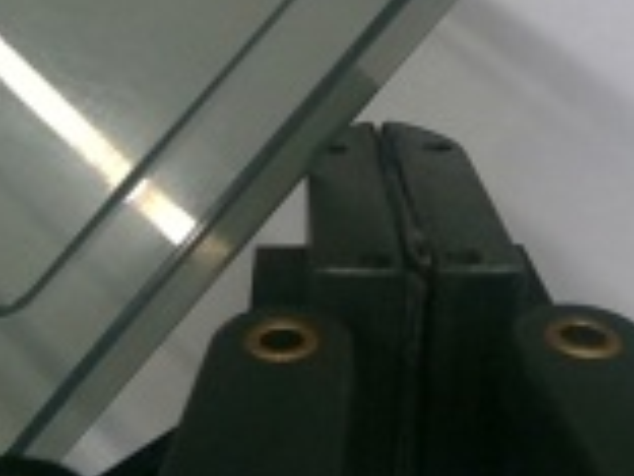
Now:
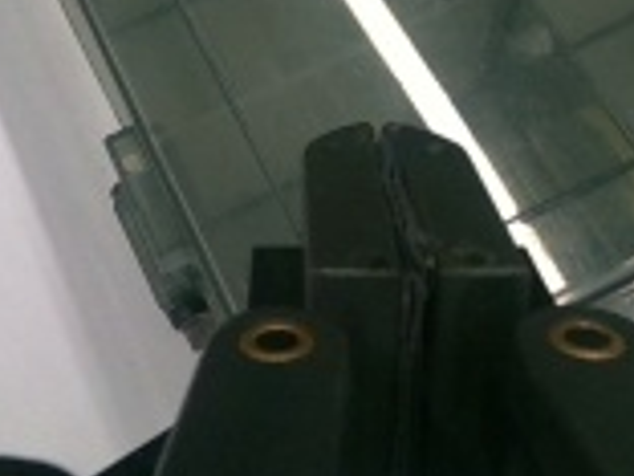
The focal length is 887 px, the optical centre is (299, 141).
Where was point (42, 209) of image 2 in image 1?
out of view
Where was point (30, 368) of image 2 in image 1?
out of view
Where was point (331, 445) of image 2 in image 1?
on the gripper
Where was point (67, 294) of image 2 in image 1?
out of view
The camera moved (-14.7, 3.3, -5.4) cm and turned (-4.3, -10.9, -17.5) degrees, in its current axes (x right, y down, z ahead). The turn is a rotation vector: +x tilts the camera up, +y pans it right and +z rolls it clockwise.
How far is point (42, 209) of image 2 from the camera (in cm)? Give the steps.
Match in image 1: out of view, so can't triangulate
Depth: about 17.4 cm
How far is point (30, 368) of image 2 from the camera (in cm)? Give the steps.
Match in image 1: out of view, so can't triangulate
Depth: about 16.2 cm
